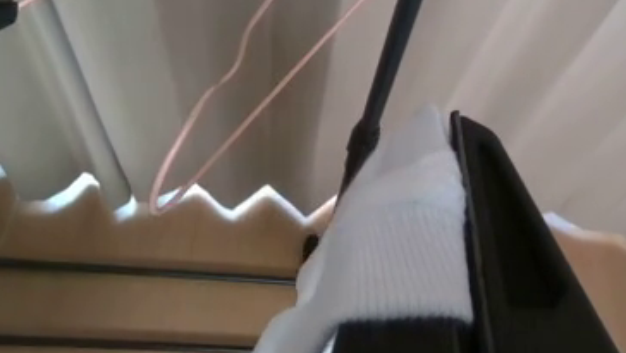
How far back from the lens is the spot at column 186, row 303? 4.4 ft.
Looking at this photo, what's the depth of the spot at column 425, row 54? 3.0 ft.
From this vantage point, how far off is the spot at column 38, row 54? 3.0 ft.
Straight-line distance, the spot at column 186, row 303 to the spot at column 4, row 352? 1.2 ft.
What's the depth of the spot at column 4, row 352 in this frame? 4.2 ft.
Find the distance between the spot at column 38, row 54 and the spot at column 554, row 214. 4.1 ft.
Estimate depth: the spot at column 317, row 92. 3.3 ft.
